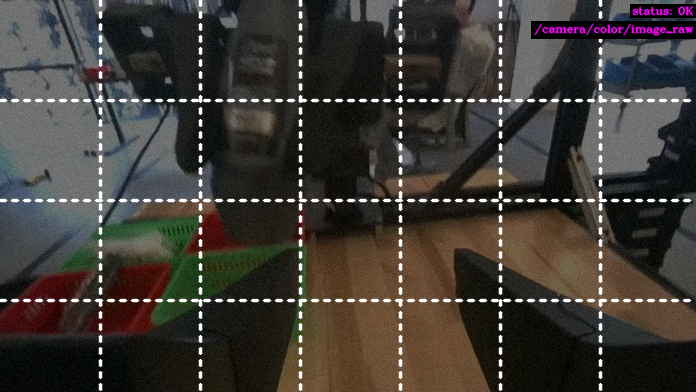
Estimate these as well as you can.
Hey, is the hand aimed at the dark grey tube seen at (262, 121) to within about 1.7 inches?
nope
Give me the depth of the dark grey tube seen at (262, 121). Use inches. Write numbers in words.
six inches
